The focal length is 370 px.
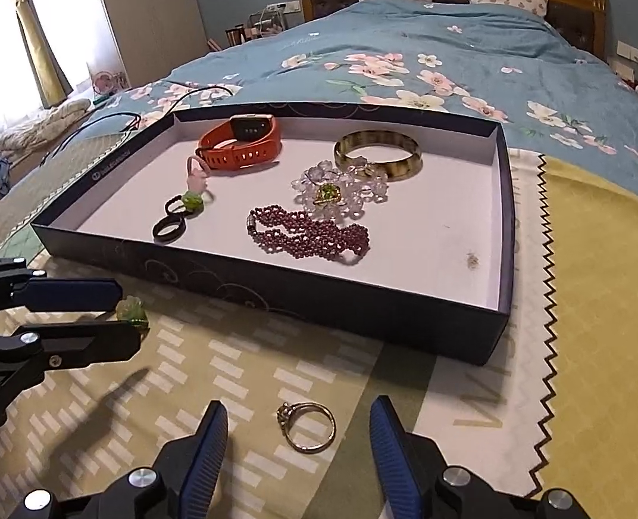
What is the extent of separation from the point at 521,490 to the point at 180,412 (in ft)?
0.43

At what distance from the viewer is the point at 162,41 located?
2142 mm

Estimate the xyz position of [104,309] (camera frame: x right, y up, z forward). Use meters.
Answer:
(-0.114, -0.023, 0.170)

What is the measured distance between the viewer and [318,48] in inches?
33.17

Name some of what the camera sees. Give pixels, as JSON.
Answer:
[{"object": "thin metal ring", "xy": [307, 426]}]

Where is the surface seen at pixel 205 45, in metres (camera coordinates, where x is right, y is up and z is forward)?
(-0.864, 1.777, 2.508)

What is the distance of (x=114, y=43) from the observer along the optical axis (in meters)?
1.84

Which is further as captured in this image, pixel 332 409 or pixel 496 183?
pixel 496 183

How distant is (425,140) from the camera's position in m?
0.26

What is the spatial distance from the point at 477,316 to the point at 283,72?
70.4 cm

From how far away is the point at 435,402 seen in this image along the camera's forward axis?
12.2cm

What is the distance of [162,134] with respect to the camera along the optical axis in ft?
1.06

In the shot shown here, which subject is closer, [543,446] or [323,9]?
[543,446]

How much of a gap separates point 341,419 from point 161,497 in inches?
2.85

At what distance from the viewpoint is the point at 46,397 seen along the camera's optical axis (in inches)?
5.32

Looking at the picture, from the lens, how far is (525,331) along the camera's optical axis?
14.0cm

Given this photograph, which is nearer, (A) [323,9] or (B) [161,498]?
(B) [161,498]

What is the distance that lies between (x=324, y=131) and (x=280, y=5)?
247.0 centimetres
